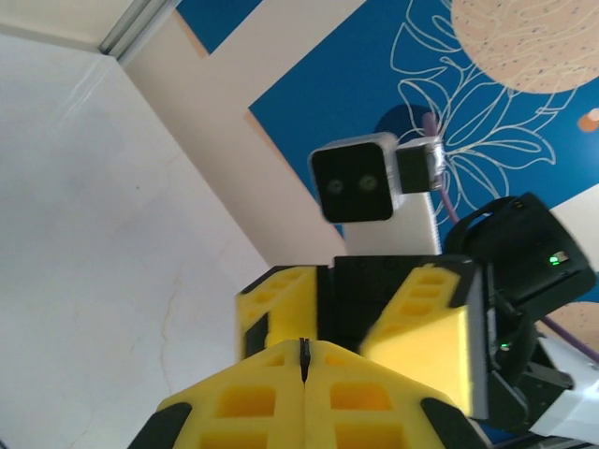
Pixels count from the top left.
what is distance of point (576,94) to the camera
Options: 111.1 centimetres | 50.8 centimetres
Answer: 50.8 centimetres
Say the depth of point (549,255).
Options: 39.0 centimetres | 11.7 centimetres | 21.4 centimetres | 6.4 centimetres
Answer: 21.4 centimetres
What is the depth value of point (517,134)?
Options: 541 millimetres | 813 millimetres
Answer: 541 millimetres
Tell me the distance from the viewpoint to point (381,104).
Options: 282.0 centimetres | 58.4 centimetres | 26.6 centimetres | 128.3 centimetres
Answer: 58.4 centimetres
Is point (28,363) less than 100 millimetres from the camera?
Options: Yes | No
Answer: No
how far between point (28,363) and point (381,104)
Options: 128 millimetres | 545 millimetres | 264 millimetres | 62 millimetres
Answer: 545 millimetres
